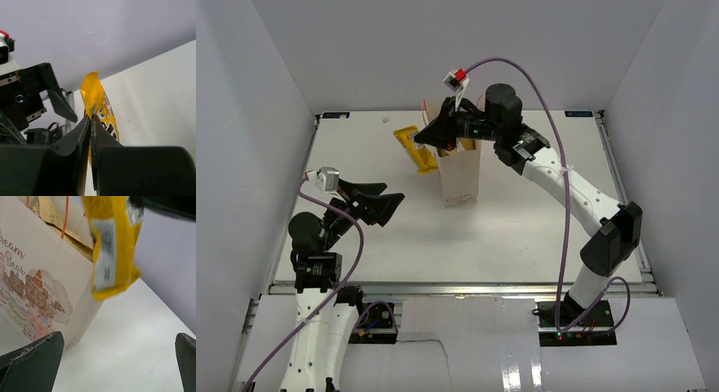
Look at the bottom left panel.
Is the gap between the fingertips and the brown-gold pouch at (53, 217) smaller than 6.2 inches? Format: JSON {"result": false}
